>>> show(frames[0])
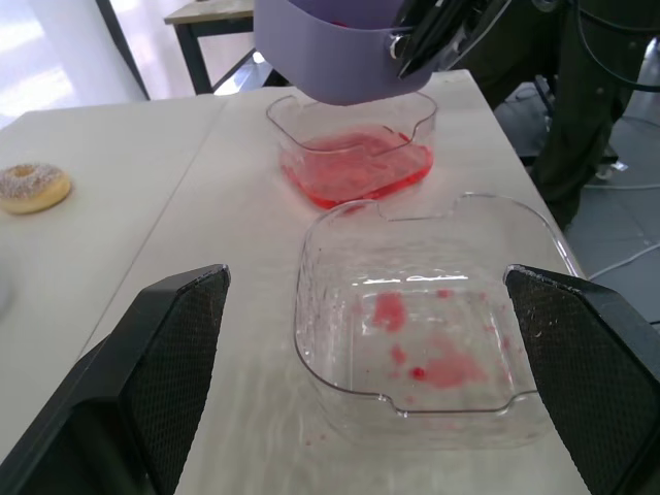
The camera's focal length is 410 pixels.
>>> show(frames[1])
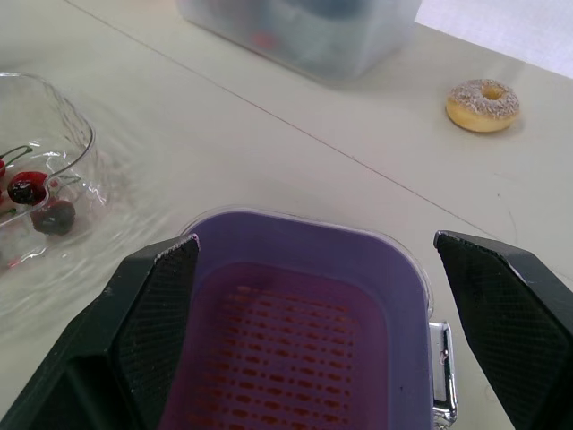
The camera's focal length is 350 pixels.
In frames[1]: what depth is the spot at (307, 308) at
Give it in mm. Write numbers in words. two hundred forty-three millimetres
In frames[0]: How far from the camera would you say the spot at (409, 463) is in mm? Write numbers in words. two hundred fourteen millimetres
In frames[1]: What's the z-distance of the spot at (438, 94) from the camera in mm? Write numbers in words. four hundred seventy millimetres
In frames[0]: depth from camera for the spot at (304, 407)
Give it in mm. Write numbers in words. two hundred forty-four millimetres
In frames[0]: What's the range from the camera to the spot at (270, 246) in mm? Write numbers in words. three hundred sixty-four millimetres
